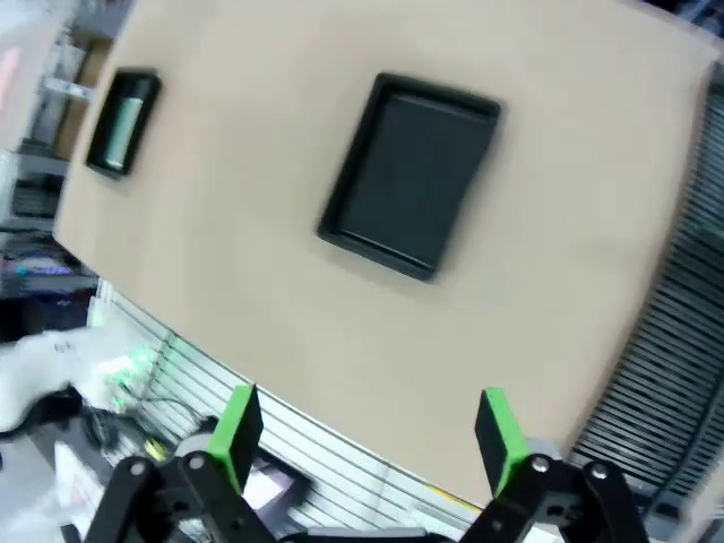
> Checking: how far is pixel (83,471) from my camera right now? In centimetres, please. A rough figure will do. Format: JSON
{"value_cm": 82}
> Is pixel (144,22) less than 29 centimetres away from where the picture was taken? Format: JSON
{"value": false}
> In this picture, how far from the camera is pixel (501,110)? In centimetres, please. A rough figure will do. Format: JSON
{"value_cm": 35}
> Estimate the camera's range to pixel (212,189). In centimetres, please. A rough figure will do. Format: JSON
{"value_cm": 51}
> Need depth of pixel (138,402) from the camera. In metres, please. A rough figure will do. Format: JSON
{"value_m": 0.73}
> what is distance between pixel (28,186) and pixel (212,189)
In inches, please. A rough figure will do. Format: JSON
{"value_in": 80}
